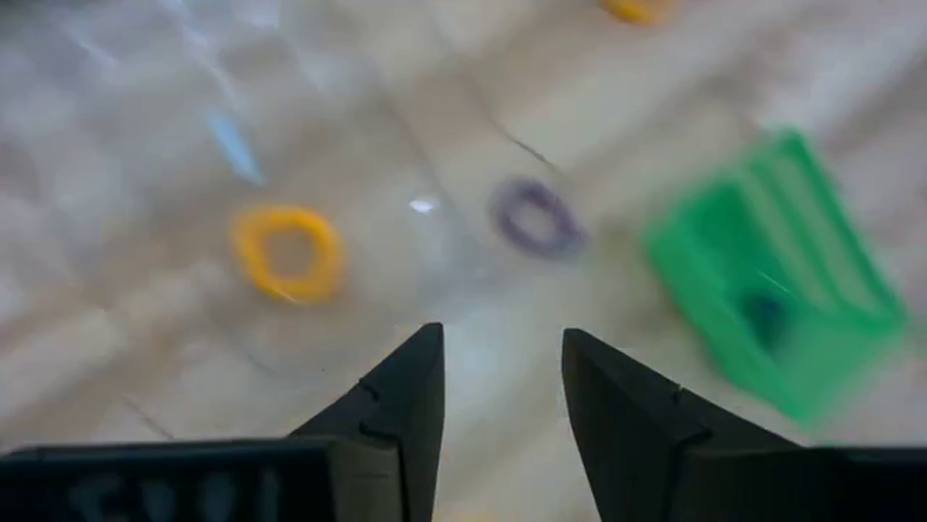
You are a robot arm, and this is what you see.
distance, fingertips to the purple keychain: 20.3 cm.
